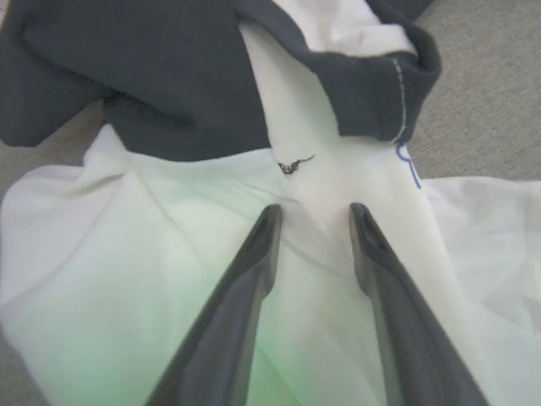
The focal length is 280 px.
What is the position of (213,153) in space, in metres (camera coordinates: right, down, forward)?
(-0.024, -0.021, 0.119)

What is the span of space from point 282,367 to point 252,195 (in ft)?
0.21

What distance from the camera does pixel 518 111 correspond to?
0.11m

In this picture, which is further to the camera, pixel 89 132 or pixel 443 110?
pixel 89 132

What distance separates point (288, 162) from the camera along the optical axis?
0.11 m

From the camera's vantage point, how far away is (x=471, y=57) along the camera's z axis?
0.12 meters

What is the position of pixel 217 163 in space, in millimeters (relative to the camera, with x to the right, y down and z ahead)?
(-22, -16, 118)

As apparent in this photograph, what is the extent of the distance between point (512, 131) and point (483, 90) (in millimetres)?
22

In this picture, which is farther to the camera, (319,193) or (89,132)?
(89,132)

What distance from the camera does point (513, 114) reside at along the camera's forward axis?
107mm

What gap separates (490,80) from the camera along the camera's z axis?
11.2 cm

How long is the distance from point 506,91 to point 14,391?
24.3 centimetres

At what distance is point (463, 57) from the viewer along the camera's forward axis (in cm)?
11.7

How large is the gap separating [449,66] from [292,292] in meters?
0.12

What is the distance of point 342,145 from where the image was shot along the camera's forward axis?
0.367ft

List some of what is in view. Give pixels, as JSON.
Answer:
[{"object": "blue thread", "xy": [412, 170]}]

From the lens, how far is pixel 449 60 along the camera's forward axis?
117 millimetres
